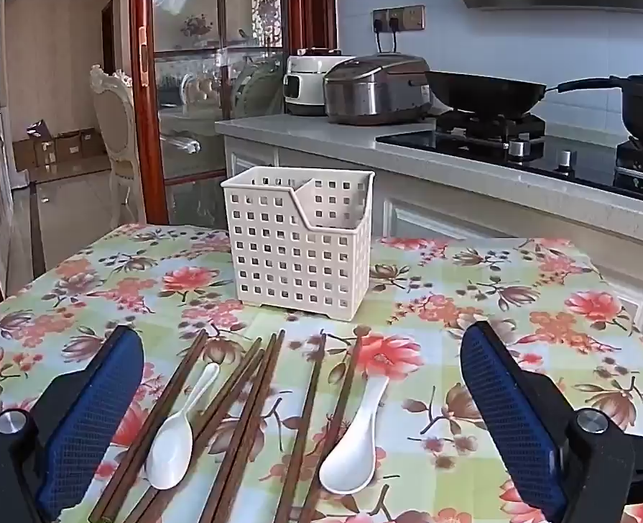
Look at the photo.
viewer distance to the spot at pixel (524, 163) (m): 0.736
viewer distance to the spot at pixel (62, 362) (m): 0.402
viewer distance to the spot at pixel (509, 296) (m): 0.516
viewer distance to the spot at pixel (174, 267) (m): 0.618
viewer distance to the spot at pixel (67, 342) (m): 0.435
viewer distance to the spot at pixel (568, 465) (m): 0.071
